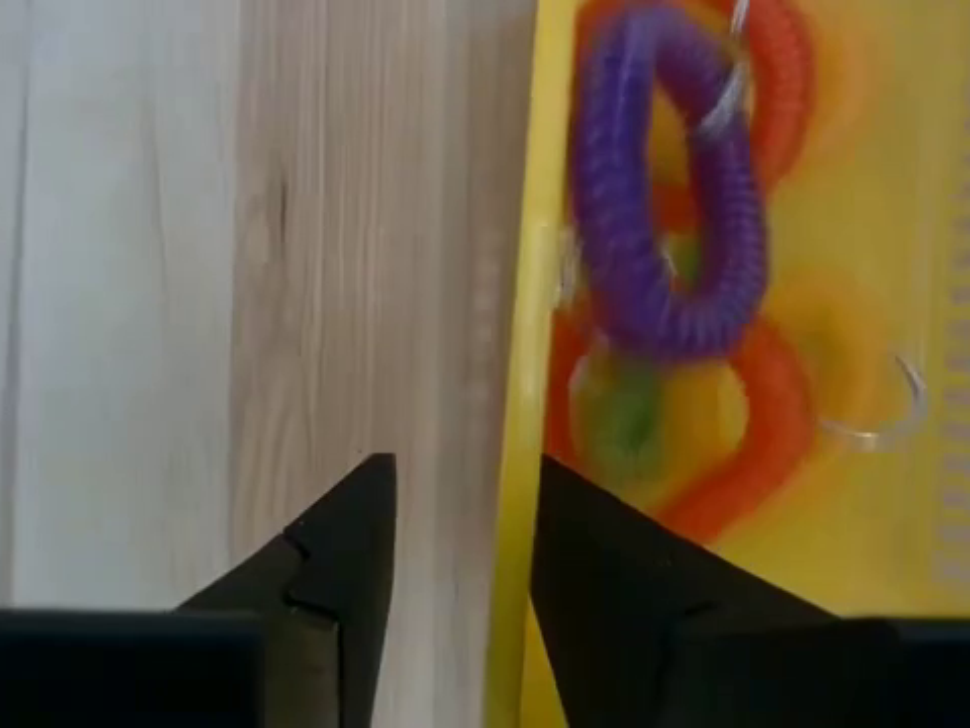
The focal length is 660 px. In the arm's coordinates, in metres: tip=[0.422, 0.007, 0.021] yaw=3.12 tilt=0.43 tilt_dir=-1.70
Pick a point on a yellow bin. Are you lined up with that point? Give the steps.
Yellow bin: at (908, 195)
Going straight down, the gripper lands at: (439, 464)
Gap right in the image ≈ 0.106 m
Gap up in the image ≈ 0.059 m
Image right, in the arm's axes = (cos(yaw), sin(yaw)) = (cos(3.12), sin(3.12)) = (-1.000, 0.022)
Image up, in the arm's axes = (-sin(yaw), cos(yaw)) = (-0.022, -1.000)
Move = gap right × image right + gap up × image up = 0.106 × (-1.000, 0.022) + 0.059 × (-0.022, -1.000) = (-0.107, -0.057) m
Target = tip + move = (0.422, 0.007) + (-0.107, -0.057) = (0.315, -0.050) m
Length of the move = √((-0.107)² + (-0.057)²) = 0.121 m
Lined up (within 0.02 m)? 0.121 ≥ 0.02, so no
